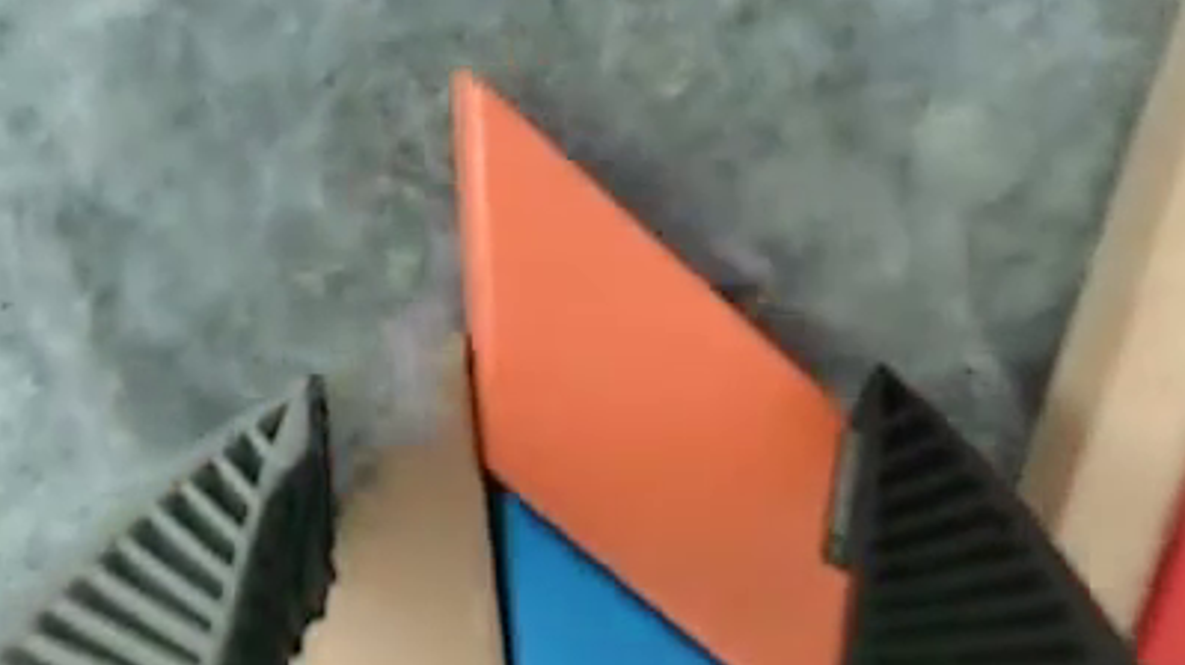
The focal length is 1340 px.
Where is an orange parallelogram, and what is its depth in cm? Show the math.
Pixel: (645, 417)
Opposite edges: (540, 516), (730, 307)
Size in pixels = √((730 - 540)² + (516 - 307)²) = 282 px
Physical size ≈ 2.6 cm
Depth = focal length × physical size / size in pixels = 1340 × 2.6 / 282 = 12.4 cm
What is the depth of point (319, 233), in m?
0.13
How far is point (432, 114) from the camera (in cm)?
12.5
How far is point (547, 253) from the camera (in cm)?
12.2
